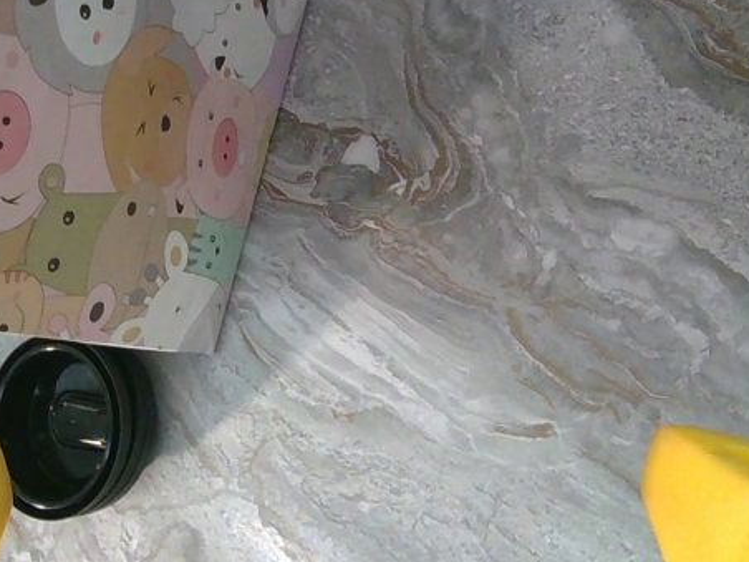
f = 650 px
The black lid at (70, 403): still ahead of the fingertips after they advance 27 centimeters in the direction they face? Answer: no
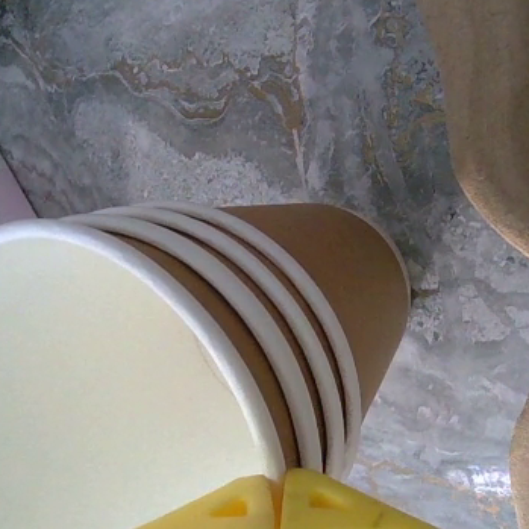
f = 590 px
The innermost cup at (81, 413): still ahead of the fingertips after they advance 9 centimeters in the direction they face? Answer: no
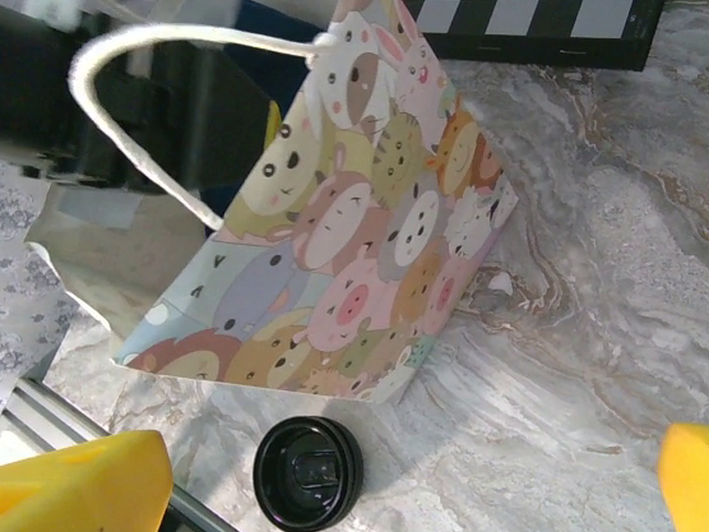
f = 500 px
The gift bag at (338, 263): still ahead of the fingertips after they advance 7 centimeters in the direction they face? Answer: yes
